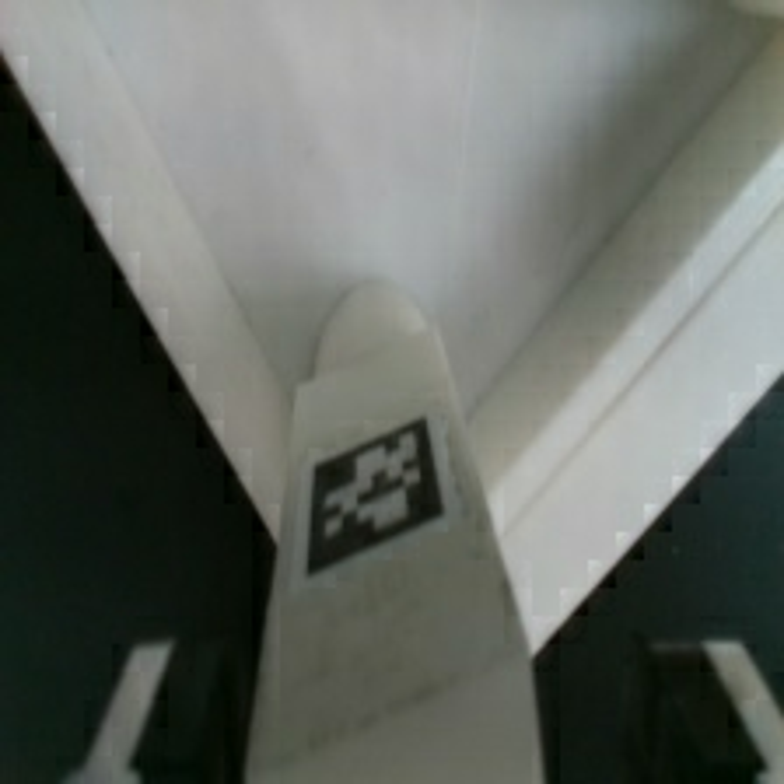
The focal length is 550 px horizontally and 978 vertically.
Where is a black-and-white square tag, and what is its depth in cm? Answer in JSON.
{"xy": [372, 495], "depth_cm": 8.8}
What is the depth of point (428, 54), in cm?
13.1
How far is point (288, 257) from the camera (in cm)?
13.7
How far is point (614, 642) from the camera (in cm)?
17.3
